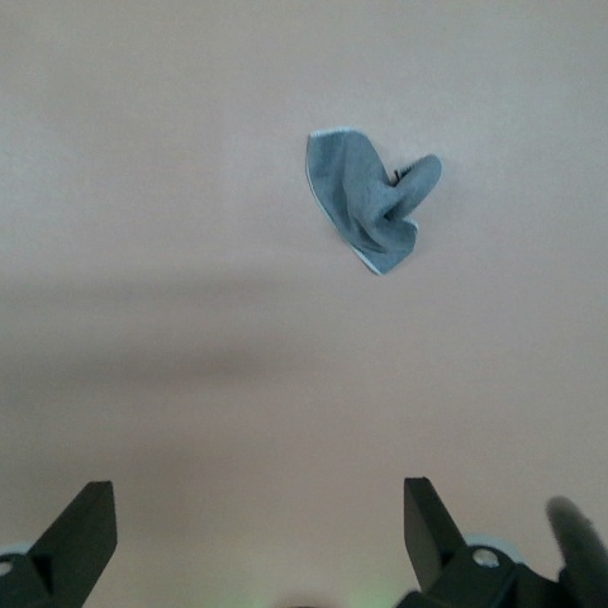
[request] Estimate how much forward motion is left before the fingertips draw level with the towel at (367, 205).
a: 14.7 cm b: 35.6 cm c: 22.9 cm
[reply] b: 35.6 cm
[request] Left/right offset of the towel at (367, 205) with respect to the end effector?
a: 9.1 cm to the right b: 9.1 cm to the left
[reply] a: 9.1 cm to the right
